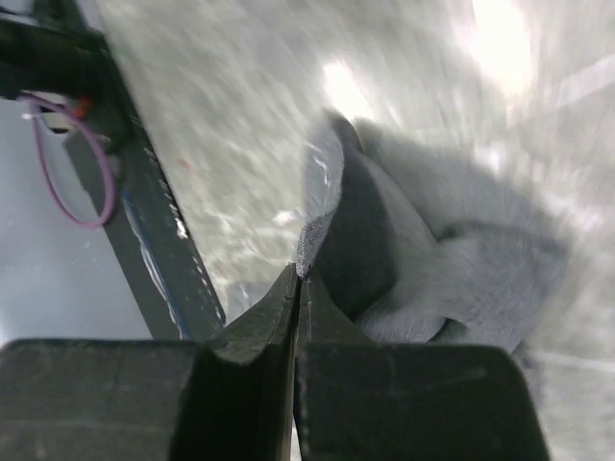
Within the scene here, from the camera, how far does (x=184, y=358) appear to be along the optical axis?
0.108 feet

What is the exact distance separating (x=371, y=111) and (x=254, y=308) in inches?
8.97

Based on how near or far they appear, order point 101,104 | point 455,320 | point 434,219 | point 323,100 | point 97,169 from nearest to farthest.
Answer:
point 455,320 → point 434,219 → point 323,100 → point 101,104 → point 97,169

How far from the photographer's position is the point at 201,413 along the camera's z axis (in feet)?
0.12

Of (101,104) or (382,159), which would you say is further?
(101,104)

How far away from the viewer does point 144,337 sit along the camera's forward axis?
463 millimetres

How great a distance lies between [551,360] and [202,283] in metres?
0.32

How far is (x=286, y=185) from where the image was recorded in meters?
0.34

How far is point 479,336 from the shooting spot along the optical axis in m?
0.23

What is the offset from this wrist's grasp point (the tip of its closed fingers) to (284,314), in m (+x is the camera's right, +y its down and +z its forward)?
(-0.002, 0.003, -0.055)

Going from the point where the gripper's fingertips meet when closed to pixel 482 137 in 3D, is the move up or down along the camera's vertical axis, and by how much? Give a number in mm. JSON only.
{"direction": "up", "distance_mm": 81}

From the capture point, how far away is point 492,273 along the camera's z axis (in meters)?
0.24

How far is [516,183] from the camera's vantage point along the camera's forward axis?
10.04 inches

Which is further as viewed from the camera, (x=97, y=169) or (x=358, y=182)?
(x=97, y=169)

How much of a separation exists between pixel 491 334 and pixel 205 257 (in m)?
0.28

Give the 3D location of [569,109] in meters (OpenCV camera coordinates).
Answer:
(0.159, -0.075, 0.234)

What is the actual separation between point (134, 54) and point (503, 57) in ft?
1.14

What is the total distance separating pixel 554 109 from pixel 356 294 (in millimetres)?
173

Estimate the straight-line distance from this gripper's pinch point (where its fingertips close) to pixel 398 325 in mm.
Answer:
114

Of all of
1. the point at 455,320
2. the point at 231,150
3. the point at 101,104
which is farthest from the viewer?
the point at 101,104

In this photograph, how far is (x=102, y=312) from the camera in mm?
493

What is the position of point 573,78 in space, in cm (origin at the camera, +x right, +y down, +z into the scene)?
(15.9, -9.3, 23.0)

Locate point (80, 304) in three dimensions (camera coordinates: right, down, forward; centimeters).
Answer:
(-32.2, 10.5, 51.3)

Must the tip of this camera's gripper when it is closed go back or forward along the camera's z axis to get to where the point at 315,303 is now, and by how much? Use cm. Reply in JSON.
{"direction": "back", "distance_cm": 4.8}

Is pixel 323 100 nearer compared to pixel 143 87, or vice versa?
pixel 323 100

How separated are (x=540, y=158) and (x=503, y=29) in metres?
0.09

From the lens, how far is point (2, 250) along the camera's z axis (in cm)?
58.0
